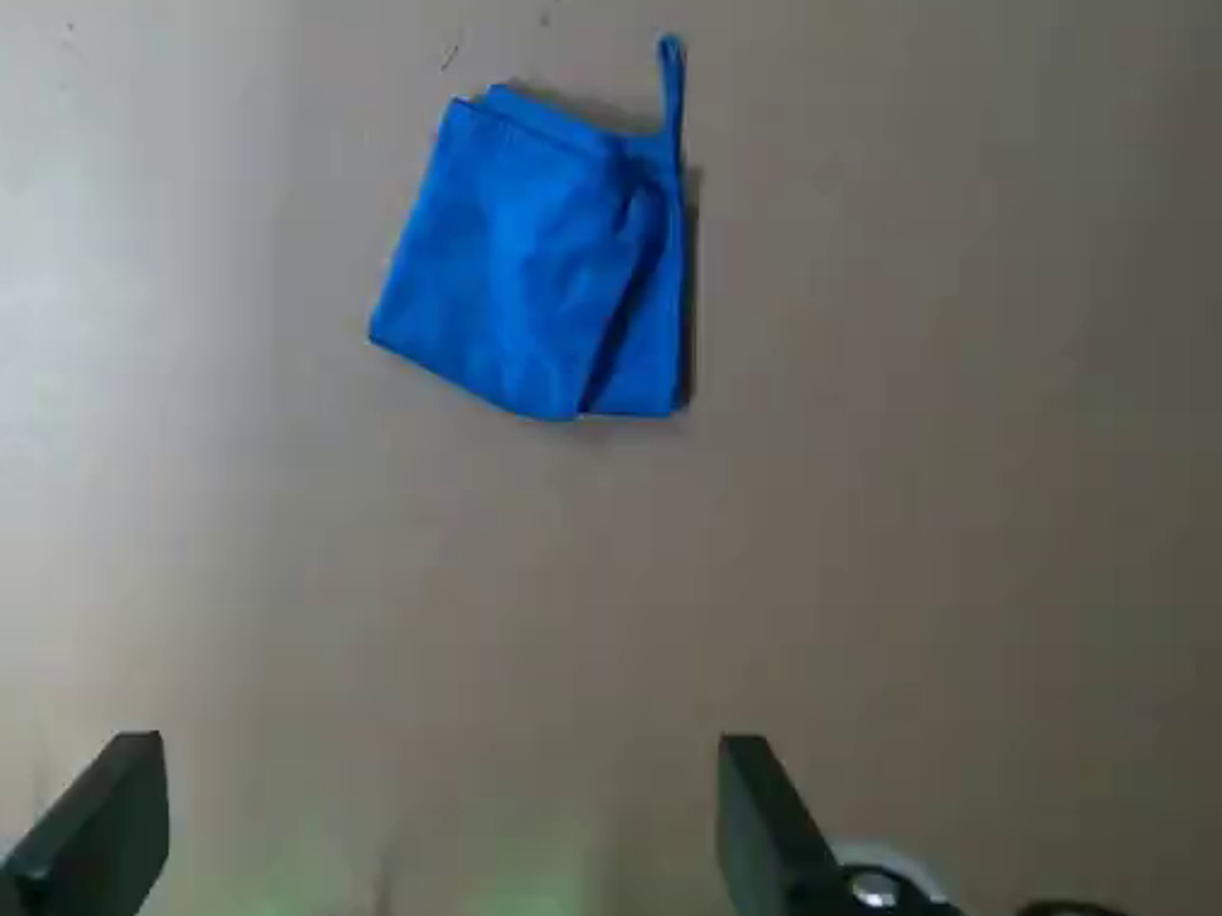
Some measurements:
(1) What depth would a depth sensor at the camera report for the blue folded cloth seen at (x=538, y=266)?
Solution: 46.7cm
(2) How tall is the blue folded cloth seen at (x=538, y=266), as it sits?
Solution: 3.3cm
